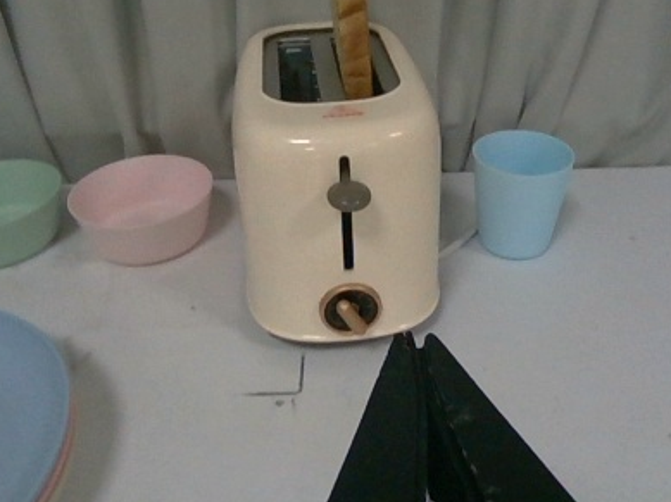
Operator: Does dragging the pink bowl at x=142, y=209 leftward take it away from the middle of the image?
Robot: yes
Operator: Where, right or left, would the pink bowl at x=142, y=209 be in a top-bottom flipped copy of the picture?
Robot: left
